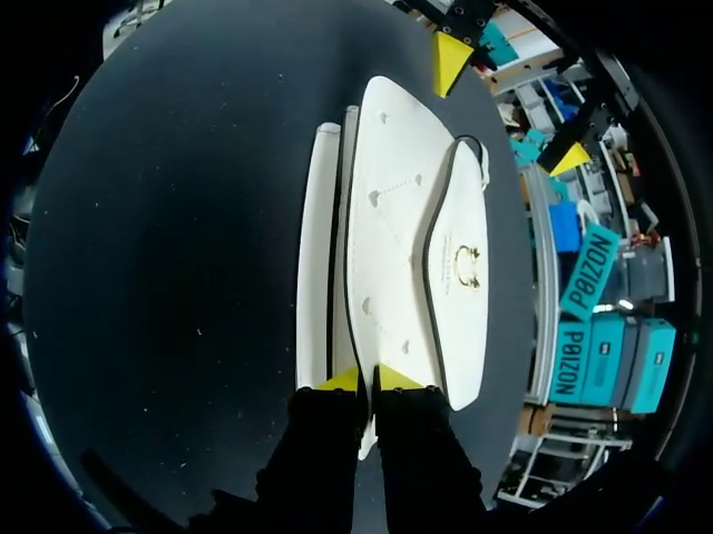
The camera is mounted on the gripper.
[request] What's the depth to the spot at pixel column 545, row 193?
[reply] Roughly 71.3 centimeters.
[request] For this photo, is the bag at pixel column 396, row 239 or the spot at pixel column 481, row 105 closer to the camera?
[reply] The bag at pixel column 396, row 239 is closest.
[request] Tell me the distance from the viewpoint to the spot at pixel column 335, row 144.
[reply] Somewhere near 14.9 centimeters.
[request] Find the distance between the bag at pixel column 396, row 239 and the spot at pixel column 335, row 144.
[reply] The distance is about 9.3 centimeters.
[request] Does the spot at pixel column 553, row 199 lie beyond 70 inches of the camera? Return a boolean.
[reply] false
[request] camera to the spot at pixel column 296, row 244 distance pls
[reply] Somewhere near 13.2 centimeters.
